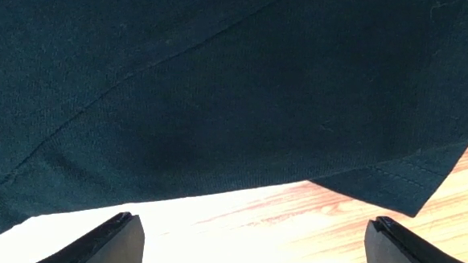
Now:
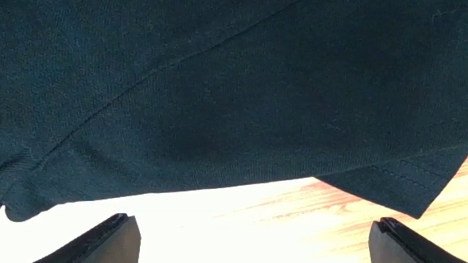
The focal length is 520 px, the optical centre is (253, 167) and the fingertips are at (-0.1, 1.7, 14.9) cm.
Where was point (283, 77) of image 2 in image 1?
[270, 77]
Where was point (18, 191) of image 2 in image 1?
out of view
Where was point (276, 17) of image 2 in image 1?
[261, 13]
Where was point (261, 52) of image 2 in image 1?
[246, 51]
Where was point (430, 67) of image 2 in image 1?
[429, 62]
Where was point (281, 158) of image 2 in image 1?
[271, 163]
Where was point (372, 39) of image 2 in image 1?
[366, 35]
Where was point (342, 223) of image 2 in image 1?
[333, 223]
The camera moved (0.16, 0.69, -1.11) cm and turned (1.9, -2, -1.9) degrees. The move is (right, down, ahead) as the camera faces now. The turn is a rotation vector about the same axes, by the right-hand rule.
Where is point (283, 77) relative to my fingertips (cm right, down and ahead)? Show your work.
Same point in image 1: (270, 77)
Lens distortion: small
Corrected for the turn = (270, 77) rotated by (-1.9, 2, 1.9) degrees = (291, 95)
Parallax in y = 95 - 77 = 18 px
Pixels from centre = 95 - 167 = -72 px
Depth = (focal length * move down - pixels from centre * move ahead) / parallax = (520 * 0.69 - (-72) * (-1.11)) / 18 = (358.8 - 79.92) / 18 = 278.88 / 18 = 15.5 cm
Right of the camera = (x - centre x) * depth / focal length = (283 - 253) * 15.5 / 520 = 0.9 cm
Down from the camera = (y - centre y) * depth / focal length = (77 - 167) * 15.5 / 520 = -2.7 cm
Offset = (right, down, depth) - fingertips = (0.9, -2.7, 15.5) - (-0.1, 1.7, 14.9) = (1.0, -4.4, 0.6) cm
Between the fingers? no
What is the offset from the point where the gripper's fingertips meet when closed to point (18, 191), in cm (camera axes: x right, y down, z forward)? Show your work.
Same point in image 1: out of view, so can't triangulate
Depth by eye: about 17.7 cm
Right of the camera = (x - centre x) * depth / focal length = (18 - 253) * 17.7 / 520 = -8.0 cm
Down from the camera = (y - centre y) * depth / focal length = (191 - 167) * 17.7 / 520 = 0.8 cm
Offset = (right, down, depth) - fingertips = (-8.0, 0.8, 17.7) - (-0.1, 1.7, 14.9) = (-7.9, -0.9, 2.8) cm
Between the fingers? no
